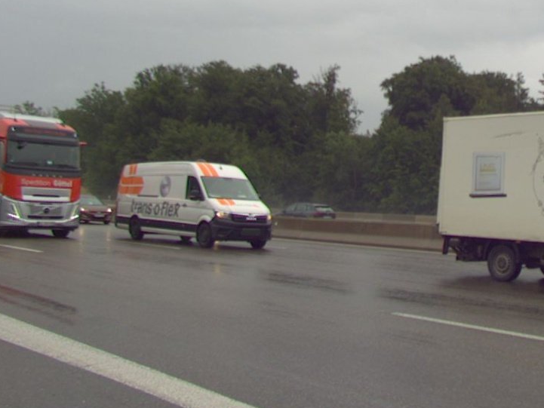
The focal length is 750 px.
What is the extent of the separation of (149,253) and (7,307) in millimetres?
6551

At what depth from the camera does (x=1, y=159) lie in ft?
81.9

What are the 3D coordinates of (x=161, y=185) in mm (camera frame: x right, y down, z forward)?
(-3428, -610, 24873)

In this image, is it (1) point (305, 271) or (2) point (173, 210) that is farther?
(2) point (173, 210)

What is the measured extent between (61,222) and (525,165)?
54.7 feet

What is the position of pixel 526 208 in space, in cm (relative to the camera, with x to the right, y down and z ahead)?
(461, 10, 1315)

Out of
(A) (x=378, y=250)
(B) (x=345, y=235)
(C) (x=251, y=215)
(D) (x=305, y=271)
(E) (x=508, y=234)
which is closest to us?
(E) (x=508, y=234)

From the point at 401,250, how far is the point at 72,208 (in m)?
10.8

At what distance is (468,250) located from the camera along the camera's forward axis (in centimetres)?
1464

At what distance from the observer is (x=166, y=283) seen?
12808mm

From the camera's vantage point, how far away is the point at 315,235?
29.2 meters

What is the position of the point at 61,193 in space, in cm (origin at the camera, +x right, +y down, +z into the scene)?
(-660, -35, 2555)

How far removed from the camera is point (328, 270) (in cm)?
1579

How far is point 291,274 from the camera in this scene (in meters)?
14.4

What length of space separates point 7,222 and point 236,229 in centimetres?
731

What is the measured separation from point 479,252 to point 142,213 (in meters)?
14.1

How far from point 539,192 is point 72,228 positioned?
17.0m

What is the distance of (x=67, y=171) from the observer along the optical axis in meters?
25.7

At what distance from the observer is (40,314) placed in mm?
25059

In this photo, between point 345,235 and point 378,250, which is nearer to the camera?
point 378,250

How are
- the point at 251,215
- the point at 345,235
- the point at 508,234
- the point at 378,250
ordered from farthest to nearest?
the point at 345,235 > the point at 378,250 > the point at 251,215 > the point at 508,234

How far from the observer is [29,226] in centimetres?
2491

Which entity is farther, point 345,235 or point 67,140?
point 345,235
